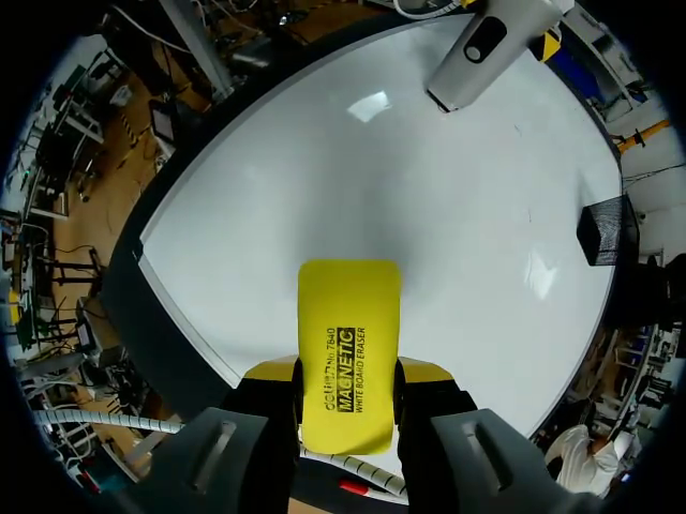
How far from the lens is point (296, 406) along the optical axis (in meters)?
0.077

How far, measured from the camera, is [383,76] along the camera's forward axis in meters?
0.198

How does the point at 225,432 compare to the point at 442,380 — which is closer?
the point at 225,432

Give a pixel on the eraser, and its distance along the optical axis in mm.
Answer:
(348, 311), 93 mm

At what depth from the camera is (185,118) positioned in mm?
647

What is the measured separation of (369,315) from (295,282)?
0.350 ft

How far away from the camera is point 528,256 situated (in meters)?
0.191

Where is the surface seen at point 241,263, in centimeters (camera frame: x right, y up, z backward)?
(-9.4, -0.2, -18.4)

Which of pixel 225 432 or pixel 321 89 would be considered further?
pixel 321 89

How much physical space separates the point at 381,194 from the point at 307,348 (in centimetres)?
14.5

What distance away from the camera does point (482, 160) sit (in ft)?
0.640

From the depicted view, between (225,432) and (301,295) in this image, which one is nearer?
(225,432)

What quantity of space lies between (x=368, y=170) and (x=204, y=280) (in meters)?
0.183

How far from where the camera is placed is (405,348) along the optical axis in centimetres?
18.4

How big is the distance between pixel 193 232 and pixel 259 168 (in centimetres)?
9.2

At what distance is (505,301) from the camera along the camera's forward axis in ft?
0.617

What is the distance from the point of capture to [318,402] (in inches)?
3.43

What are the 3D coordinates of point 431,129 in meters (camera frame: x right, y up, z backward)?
(0.086, 0.139, -0.195)
